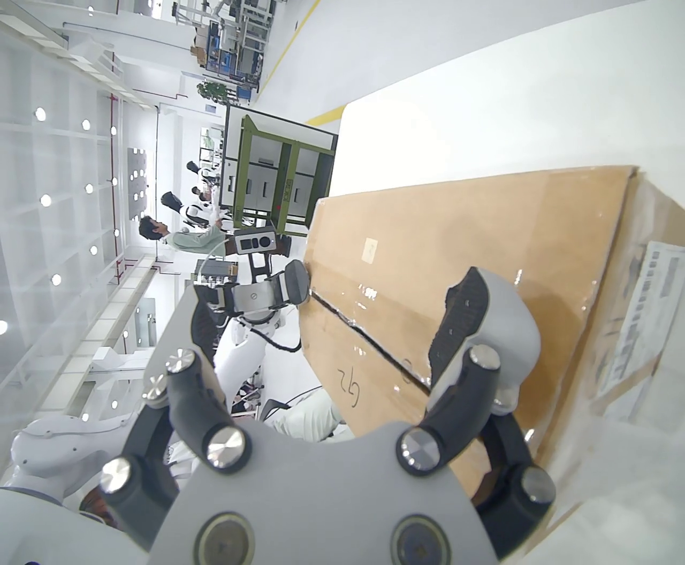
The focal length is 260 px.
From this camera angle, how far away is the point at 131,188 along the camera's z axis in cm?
598.5

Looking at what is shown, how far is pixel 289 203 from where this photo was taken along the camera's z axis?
6.860ft

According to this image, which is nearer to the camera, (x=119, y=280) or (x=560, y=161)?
(x=560, y=161)

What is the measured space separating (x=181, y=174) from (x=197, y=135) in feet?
3.345

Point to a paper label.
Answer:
(639, 315)

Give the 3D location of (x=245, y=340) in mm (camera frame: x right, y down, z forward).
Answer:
(-167, 125, 488)

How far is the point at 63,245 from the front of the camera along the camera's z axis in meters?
4.506

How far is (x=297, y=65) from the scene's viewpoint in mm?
3312

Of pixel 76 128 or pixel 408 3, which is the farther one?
pixel 76 128

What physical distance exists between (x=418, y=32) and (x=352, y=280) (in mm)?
1888

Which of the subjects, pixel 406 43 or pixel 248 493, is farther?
pixel 406 43

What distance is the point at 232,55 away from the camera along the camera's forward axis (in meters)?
5.115

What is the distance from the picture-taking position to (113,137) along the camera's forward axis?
554.6cm

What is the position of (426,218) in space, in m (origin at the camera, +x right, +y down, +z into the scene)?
(0.064, -0.038, 0.170)

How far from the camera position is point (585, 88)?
0.194m

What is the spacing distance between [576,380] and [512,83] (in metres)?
0.318

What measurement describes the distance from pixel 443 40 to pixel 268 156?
1304 mm

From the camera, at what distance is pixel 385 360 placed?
0.200 m
